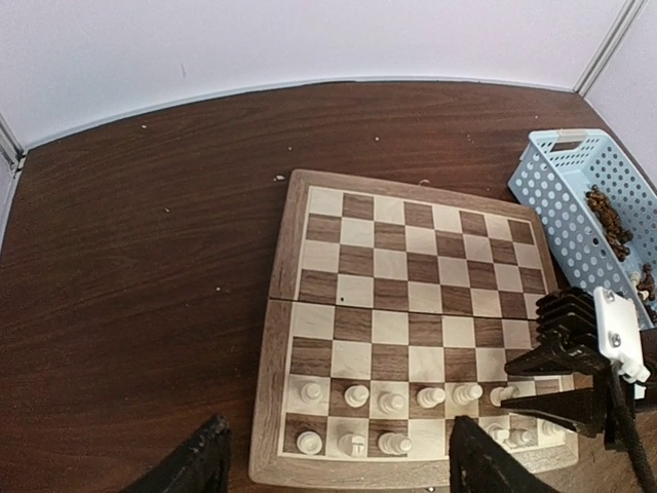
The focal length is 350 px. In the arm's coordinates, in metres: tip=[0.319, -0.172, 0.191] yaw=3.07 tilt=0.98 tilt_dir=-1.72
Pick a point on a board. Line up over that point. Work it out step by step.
Board: pixel (407, 288)
Going straight down, the gripper lands at: (315, 442)
Gap right in the picture ≈ 0.075 m
Gap up in the picture ≈ 0.128 m
Picture right, in the arm's axes = (cos(yaw), sin(yaw)) = (cos(3.07), sin(3.07)) = (-0.997, 0.072)
Picture up, in the arm's axes = (-sin(yaw), cos(yaw)) = (-0.072, -0.997)
Move = gap right × picture right + gap up × picture up = 0.075 × (-0.997, 0.072) + 0.128 × (-0.072, -0.997) = (-0.084, -0.122) m
Goal = tip + move = (0.319, -0.172) + (-0.084, -0.122) = (0.235, -0.294) m
Length of the move = √((-0.084)² + (-0.122)²) = 0.148 m
Lined up to begin with (within 0.02 m)? 0.148 ≥ 0.02, so no
